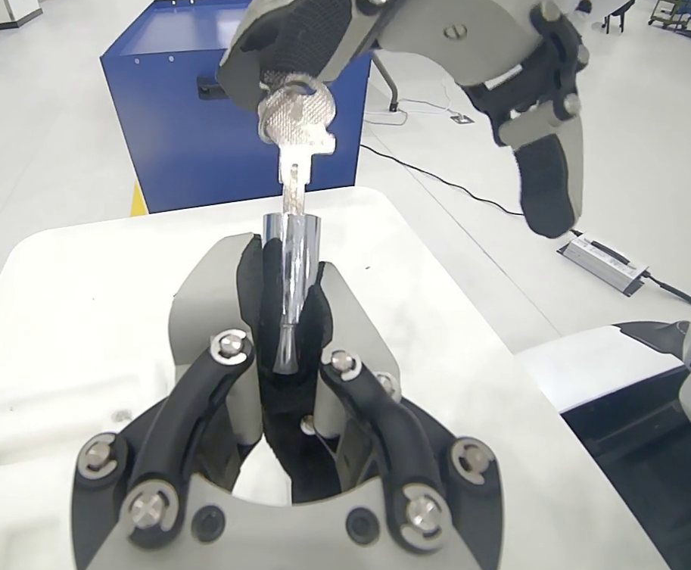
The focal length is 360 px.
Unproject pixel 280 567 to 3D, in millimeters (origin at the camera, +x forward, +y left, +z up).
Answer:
(55, 10, -43)

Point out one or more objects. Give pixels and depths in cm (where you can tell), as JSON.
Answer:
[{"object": "chrome lock cylinder", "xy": [294, 257], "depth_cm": 11.1}, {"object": "white foam tray", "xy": [13, 471], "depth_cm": 24.3}, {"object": "blue cabinet", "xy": [232, 112]}, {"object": "silver key", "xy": [297, 125], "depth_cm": 12.0}]

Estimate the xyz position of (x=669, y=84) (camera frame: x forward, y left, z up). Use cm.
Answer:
(347.0, -299.8, 184.3)

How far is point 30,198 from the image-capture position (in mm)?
1488

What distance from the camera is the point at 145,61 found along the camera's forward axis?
0.47 m

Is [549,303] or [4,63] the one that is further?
[4,63]

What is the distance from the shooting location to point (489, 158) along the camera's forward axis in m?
2.10

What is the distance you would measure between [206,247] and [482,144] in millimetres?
2152

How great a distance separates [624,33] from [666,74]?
1.70 m

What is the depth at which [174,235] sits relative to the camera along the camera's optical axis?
0.51 meters

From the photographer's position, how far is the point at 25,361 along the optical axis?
1.121 feet

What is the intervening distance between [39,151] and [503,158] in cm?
267.3

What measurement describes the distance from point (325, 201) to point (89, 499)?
1.906 feet

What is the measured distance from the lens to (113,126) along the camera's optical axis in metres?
2.07

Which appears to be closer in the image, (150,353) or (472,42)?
(472,42)

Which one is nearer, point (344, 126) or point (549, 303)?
point (344, 126)

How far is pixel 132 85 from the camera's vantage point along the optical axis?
0.48 meters

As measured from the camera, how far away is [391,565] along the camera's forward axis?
57 mm
